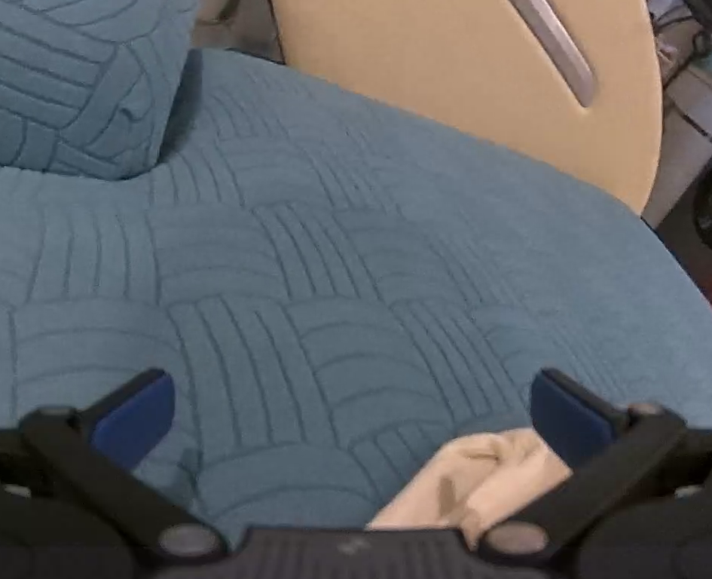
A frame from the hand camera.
1. What distance is point (667,221) from the camera at? In inches, please.
about 100.3 in
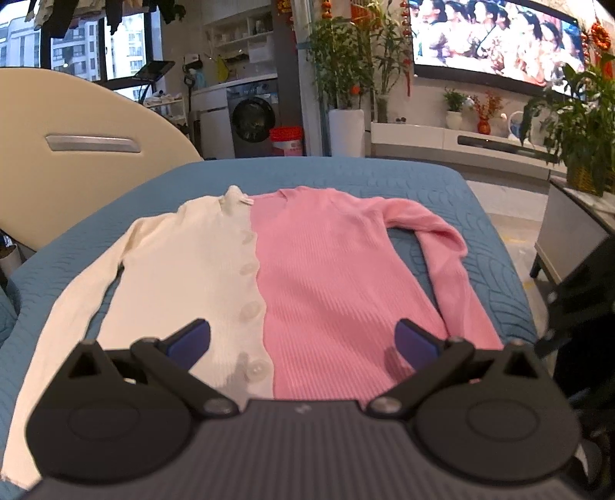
2. What distance is point (305,275) from the camera at? In inches, please.
about 11.6 in
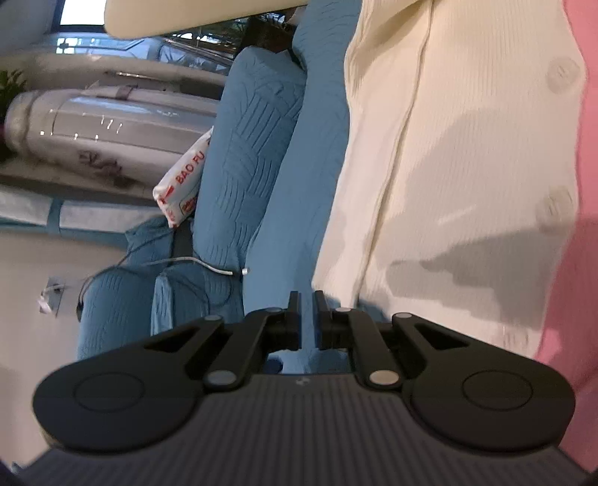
3. What distance is point (326,73) from the camera at? In inches, please.
about 10.1 in
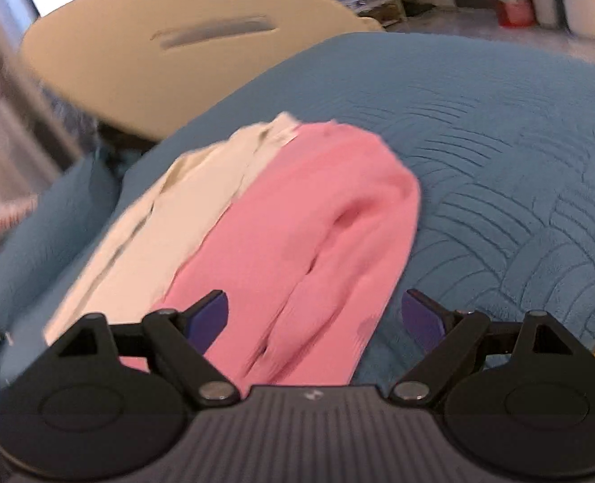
4. What distance is point (129,336) from the camera at? In inches, please.
about 3.4 in
